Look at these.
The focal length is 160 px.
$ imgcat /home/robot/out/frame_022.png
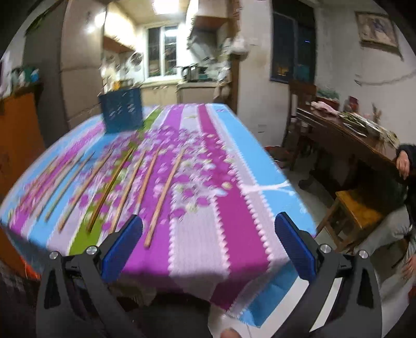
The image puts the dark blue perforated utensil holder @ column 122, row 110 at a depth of 41.6 cm.
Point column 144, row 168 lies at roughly 29.0 cm from the camera.
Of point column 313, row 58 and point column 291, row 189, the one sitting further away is point column 313, row 58.
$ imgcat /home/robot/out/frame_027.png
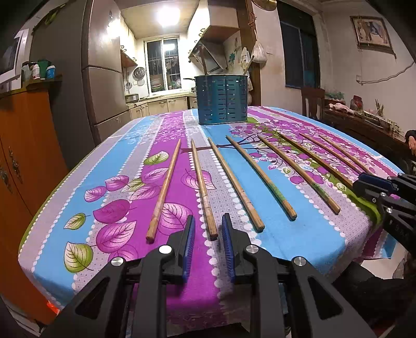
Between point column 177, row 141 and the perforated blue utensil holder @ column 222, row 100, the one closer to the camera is point column 177, row 141.
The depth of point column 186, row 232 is 9.9 cm.
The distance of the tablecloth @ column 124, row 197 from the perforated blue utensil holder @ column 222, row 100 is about 35.8 cm.
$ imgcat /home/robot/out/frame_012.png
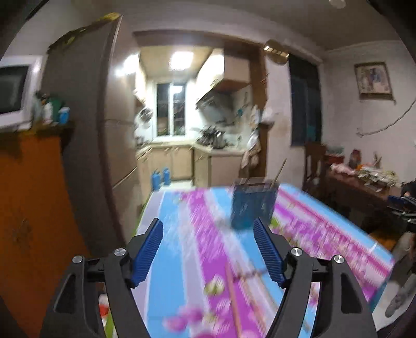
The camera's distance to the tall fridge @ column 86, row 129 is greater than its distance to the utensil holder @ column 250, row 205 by 19.0 cm.
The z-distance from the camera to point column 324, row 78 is 168.5 cm.
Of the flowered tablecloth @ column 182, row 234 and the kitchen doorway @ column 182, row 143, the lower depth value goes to the flowered tablecloth.
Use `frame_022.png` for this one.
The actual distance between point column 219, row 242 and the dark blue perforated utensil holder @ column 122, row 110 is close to 46.0 cm.
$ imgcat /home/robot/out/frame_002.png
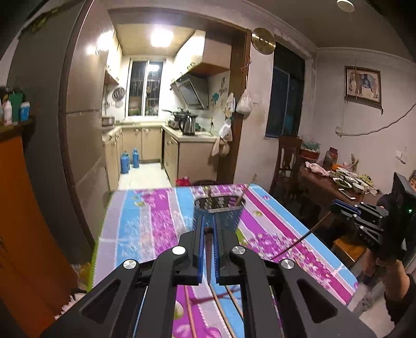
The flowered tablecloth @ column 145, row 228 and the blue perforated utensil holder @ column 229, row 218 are 28.1 cm apart.
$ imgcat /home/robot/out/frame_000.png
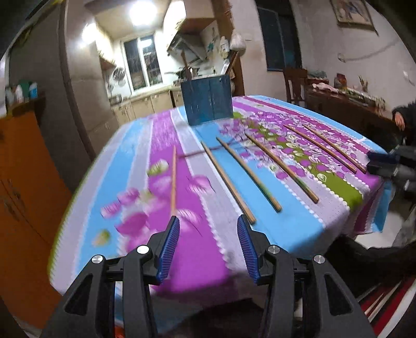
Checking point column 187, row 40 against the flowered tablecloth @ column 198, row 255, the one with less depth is the flowered tablecloth @ column 198, row 255.
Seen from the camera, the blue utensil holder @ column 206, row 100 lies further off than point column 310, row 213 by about 26.6 cm.
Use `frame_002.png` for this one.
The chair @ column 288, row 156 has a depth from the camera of 201.1 cm.
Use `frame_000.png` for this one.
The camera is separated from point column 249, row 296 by 10.8 cm.
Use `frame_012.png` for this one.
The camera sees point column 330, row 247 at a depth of 34.3 cm.
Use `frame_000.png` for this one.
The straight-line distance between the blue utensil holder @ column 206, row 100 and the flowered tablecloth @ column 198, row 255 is 41.0 cm.
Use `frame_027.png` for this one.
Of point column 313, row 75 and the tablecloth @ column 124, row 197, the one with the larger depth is point column 313, row 75.
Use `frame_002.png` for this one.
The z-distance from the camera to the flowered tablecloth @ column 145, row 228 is 49.5 cm.
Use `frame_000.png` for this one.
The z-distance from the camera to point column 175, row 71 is 293.2 cm.
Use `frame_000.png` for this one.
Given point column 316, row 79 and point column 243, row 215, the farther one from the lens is point column 316, row 79.
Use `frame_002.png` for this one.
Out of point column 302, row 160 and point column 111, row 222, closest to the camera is point column 111, row 222.
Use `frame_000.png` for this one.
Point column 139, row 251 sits 7.1 cm from the camera.
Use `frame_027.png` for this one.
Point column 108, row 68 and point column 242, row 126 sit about 104.1 cm from each other.
